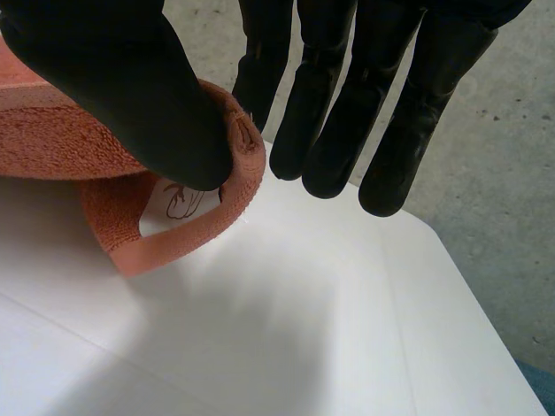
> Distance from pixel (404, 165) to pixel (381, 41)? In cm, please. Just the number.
4.1
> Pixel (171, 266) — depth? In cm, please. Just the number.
20.9
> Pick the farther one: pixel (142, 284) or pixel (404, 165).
pixel (142, 284)
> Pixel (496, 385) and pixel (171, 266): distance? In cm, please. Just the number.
25.7
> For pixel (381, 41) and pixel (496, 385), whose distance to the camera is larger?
pixel (496, 385)
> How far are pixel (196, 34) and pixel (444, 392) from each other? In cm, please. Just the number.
64.4
